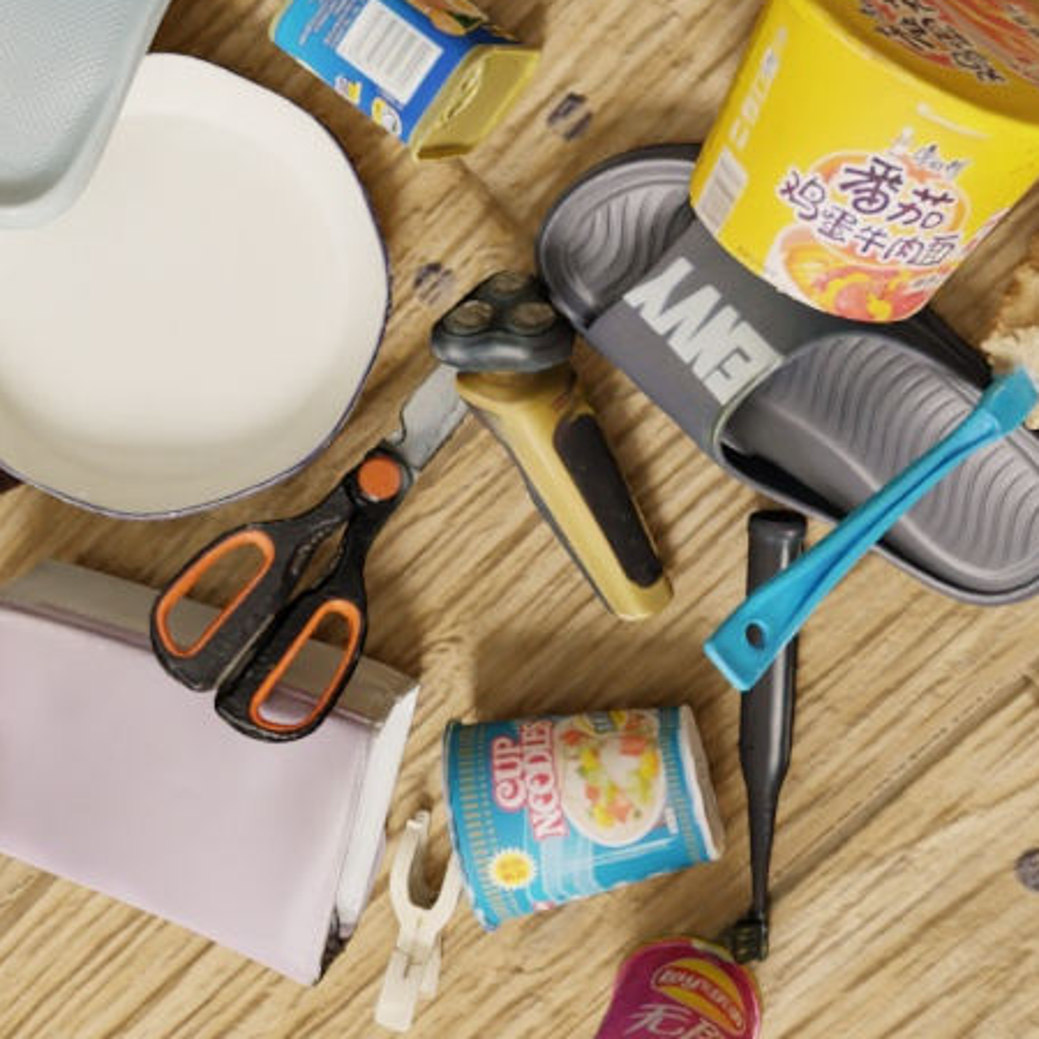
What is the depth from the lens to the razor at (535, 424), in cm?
92.3
